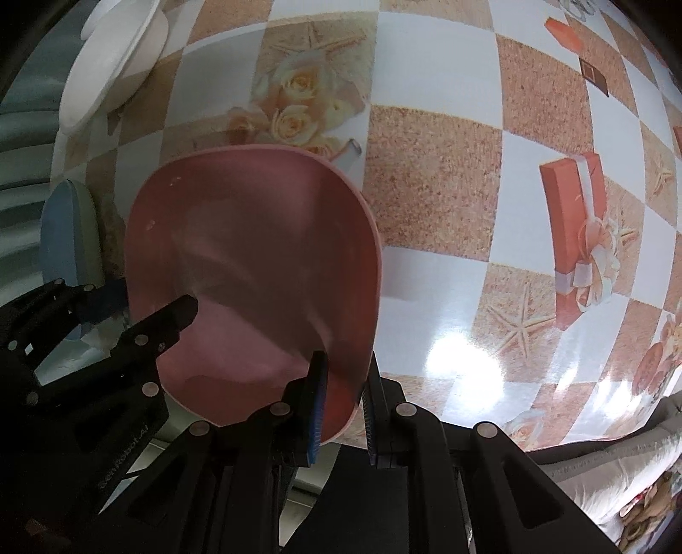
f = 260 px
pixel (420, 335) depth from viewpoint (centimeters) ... 15.9
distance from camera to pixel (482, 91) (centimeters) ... 10.8
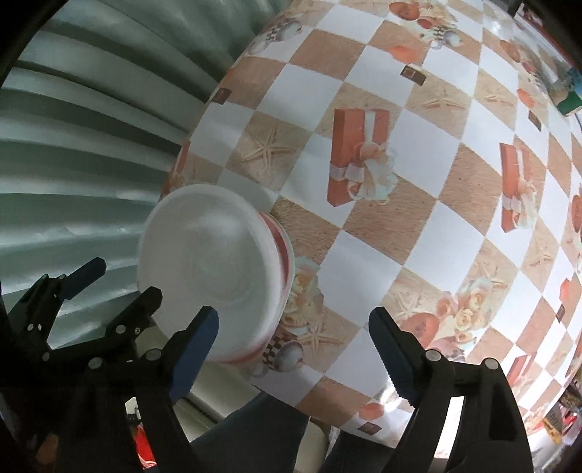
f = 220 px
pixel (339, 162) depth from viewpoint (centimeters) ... 18.7
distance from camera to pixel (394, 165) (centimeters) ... 17.4
